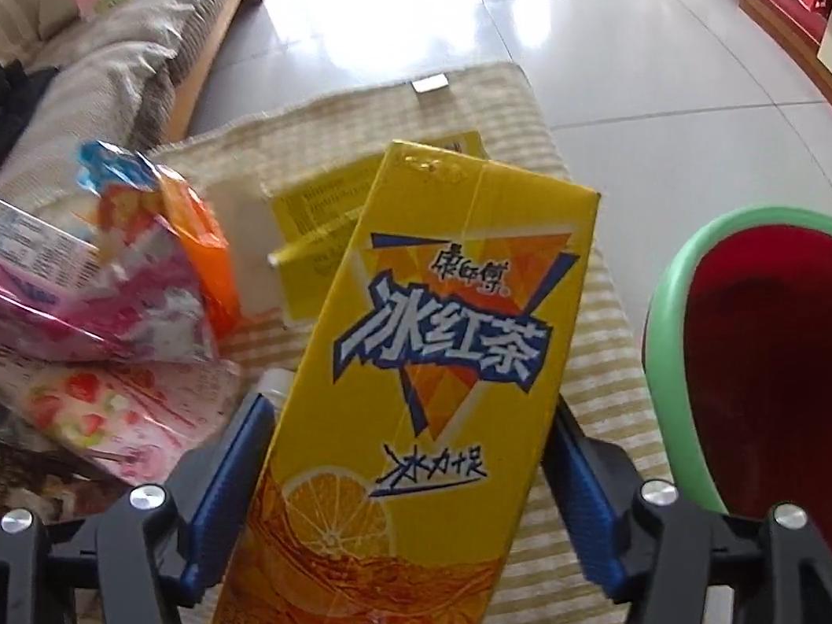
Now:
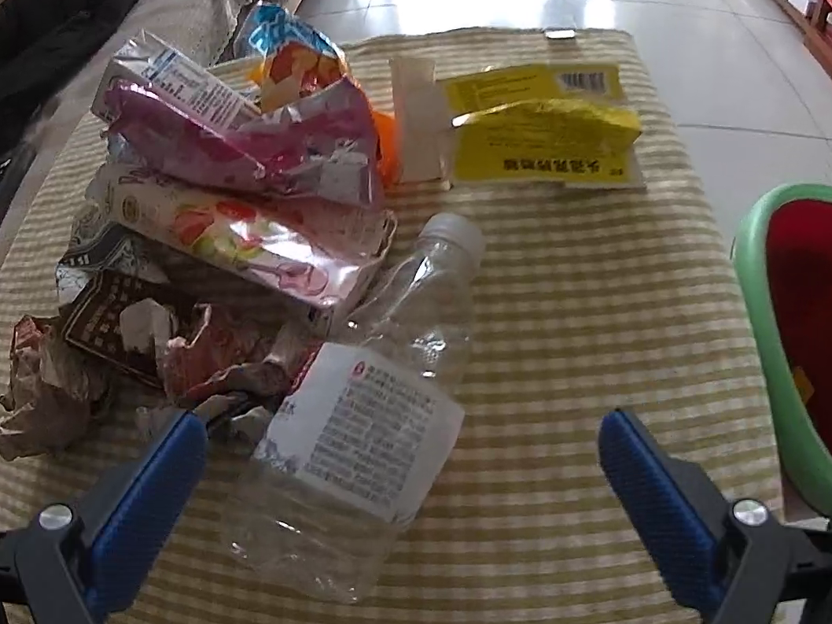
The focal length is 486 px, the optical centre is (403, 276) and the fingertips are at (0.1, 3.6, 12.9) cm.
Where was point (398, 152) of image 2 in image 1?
[236, 287]
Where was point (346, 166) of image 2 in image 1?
[177, 321]
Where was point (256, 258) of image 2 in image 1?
[99, 445]
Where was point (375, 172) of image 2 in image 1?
[209, 321]
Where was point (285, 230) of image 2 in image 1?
[128, 405]
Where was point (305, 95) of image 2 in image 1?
[130, 245]
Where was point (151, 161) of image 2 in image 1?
[5, 344]
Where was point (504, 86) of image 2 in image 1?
[339, 190]
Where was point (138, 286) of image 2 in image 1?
[25, 458]
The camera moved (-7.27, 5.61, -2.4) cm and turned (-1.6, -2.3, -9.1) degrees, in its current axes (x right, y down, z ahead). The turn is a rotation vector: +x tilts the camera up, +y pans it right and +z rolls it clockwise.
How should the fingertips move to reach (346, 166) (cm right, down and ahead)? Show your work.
In image 1: (177, 321)
Lens distortion: too large to triangulate
Depth by eye ~ 24.3 cm
Right of the camera = (x - centre x) * depth / focal length = (346 - 403) * 24.3 / 486 = -2.9 cm
Down from the camera = (y - centre y) * depth / focal length = (166 - 276) * 24.3 / 486 = -5.5 cm
Offset = (right, down, depth) - fingertips = (-2.9, -5.5, 24.3) - (0.1, 3.6, 12.9) = (-3.0, -9.1, 11.4) cm
Is that point where the fingertips would close? no
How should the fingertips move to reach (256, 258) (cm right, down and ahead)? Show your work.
In image 1: (99, 445)
Lens distortion: too large to triangulate
Depth by eye ~ 20.6 cm
Right of the camera ~ -6.4 cm
Down from the camera ~ -0.8 cm
Offset = (right, down, depth) - fingertips = (-6.4, -0.8, 20.6) - (0.1, 3.6, 12.9) = (-6.5, -4.4, 7.7) cm
Is that point where the fingertips would close? no
